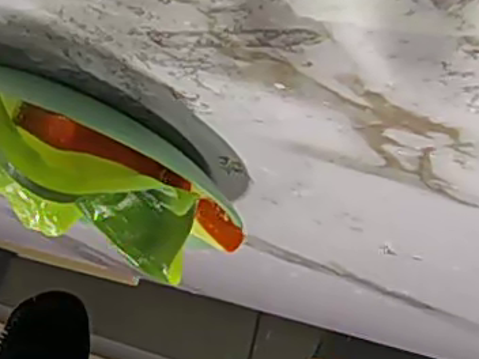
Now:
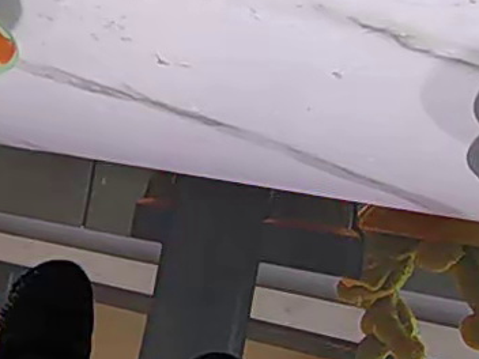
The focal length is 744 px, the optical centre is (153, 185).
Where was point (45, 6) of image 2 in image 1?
[275, 192]
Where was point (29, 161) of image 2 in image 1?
[190, 304]
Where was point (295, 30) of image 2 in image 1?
out of view
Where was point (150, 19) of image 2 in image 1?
[395, 218]
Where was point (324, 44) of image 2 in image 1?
out of view
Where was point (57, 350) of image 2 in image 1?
on the gripper
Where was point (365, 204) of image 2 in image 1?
out of view
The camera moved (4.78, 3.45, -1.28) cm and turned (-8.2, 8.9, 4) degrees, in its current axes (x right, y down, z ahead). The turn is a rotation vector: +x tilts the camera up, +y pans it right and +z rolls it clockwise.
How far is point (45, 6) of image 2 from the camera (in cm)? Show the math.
Match in image 1: (275, 192)
Lens distortion: small
Without the rotation = (275, 192) rotated by (8.2, -8.9, -4) degrees = (155, 81)
Disparity in x = 155 - 45 = 110 px
Pixels from centre = 155 - 153 = 2 px
Depth = (focal length * move right - pixels from centre * move ahead) / disparity = (744 * 4.78 - 2 * (-1.28)) / 110 = (3556.32 - (-2.56)) / 110 = 3558.88 / 110 = 32.4 cm
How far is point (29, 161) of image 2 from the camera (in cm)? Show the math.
Match in image 1: (190, 304)
Lens distortion: small
Without the rotation = (190, 304) rotated by (8.2, -8.9, -4) degrees = (79, 198)
Disparity in x = 79 - 29 = 50 px
Pixels from centre = 79 - 153 = -74 px
Depth = (focal length * move right - pixels from centre * move ahead) / disparity = (744 * 4.78 - (-74) * (-1.28)) / 50 = (3556.32 - 94.72) / 50 = 3461.6 / 50 = 69.2 cm
